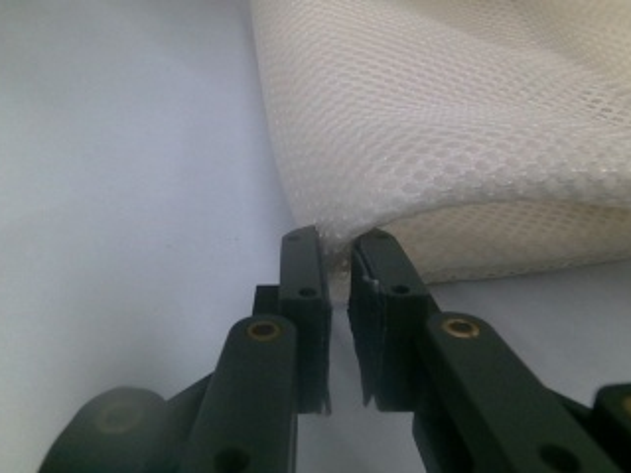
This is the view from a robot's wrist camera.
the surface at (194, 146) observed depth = 6.5 in.
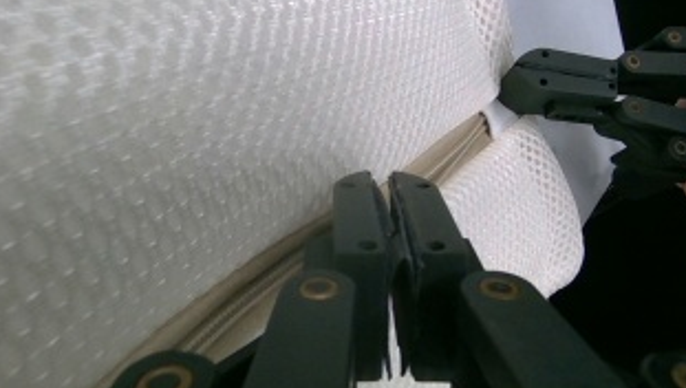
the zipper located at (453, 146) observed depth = 7.3 in.
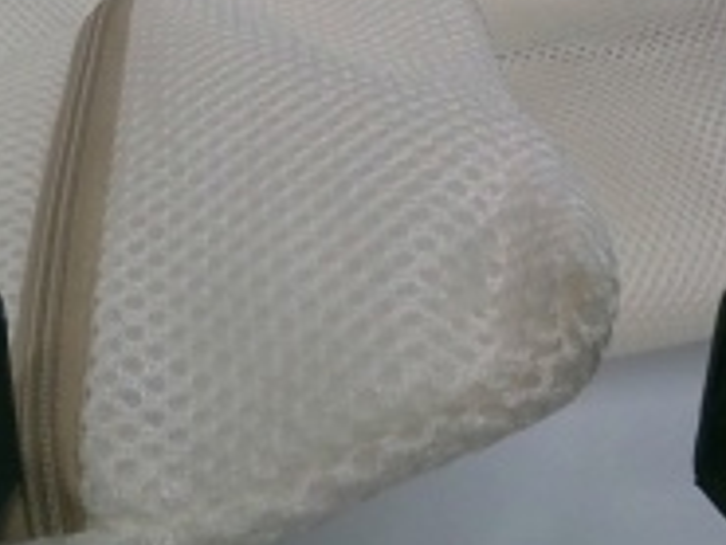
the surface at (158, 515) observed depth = 3.8 in.
